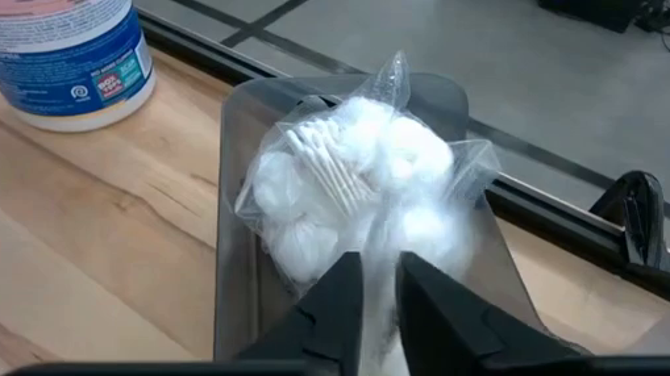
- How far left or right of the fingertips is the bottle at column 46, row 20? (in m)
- 0.189 m left
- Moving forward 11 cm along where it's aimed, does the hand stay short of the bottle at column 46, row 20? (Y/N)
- Y
